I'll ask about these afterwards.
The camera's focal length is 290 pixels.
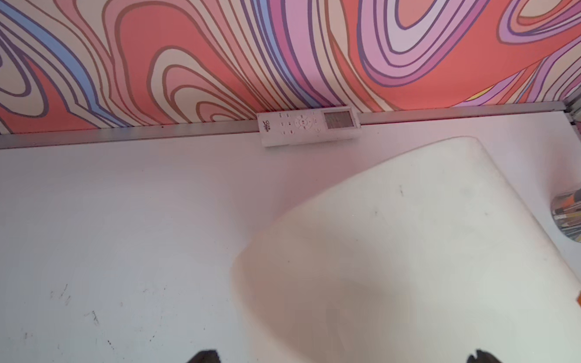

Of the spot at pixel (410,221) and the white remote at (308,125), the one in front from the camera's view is the spot at pixel (410,221).
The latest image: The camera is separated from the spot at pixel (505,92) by 511 mm.
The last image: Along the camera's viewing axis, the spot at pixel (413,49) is 414 mm out.
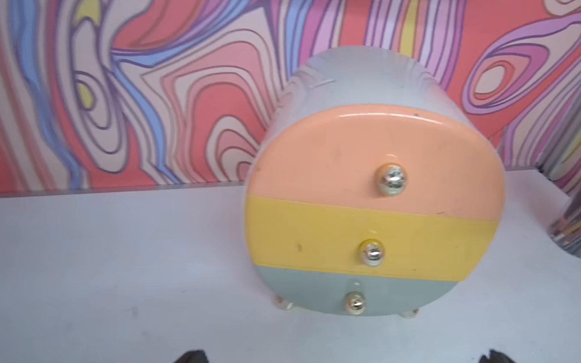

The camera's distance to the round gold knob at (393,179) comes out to 179 mm.
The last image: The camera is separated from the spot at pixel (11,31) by 422 mm.
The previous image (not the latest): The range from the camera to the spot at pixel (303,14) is 362 mm.
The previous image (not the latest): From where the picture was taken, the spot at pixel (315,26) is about 375 mm away.
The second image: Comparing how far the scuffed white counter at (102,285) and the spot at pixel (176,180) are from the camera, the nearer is the scuffed white counter at (102,285).
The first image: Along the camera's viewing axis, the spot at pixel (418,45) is 408 mm out.
